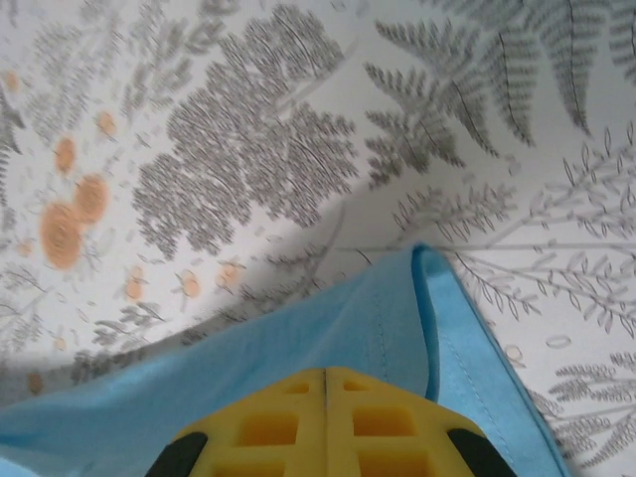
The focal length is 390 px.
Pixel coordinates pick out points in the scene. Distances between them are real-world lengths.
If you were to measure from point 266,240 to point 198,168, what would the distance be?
0.192 ft

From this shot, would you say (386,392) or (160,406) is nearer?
(386,392)

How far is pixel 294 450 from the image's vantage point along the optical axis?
58mm

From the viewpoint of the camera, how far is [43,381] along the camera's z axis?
0.942ft

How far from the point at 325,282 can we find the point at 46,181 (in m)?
0.22

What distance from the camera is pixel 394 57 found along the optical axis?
16.5cm

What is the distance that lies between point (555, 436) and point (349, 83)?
0.17 meters

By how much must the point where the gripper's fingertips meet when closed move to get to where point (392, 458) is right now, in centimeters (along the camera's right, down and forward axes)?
(0.9, -0.3, -3.6)

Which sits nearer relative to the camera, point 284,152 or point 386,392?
point 386,392

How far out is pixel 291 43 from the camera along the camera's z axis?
0.606 ft

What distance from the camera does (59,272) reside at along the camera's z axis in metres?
0.27

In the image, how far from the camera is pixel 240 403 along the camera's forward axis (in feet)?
0.24

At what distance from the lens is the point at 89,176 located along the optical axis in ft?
0.82

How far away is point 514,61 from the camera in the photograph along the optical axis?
0.479 ft

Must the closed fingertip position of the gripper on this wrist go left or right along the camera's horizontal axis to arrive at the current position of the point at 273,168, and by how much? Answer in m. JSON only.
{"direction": "left", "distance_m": 0.025}

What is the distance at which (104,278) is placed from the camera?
0.822ft

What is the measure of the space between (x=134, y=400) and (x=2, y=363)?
6.18 inches

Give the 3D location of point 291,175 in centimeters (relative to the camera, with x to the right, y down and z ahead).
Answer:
(-1.4, -3.1, 18.9)

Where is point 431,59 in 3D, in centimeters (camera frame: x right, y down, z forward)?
(4.6, -7.4, 15.9)

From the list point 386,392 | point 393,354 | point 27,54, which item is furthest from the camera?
point 27,54

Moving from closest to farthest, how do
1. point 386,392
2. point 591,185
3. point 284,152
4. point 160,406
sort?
1. point 386,392
2. point 591,185
3. point 284,152
4. point 160,406

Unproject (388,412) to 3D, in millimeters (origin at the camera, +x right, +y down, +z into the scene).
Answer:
(12, 32, 71)

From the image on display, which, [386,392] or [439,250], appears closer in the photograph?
[386,392]

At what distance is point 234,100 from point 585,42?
0.15 meters

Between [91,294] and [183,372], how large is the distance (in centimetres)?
9.1

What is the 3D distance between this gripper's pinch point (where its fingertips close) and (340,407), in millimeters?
24

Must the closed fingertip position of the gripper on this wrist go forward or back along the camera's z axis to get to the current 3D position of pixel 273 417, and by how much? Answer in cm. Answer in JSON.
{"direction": "back", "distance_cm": 2.3}
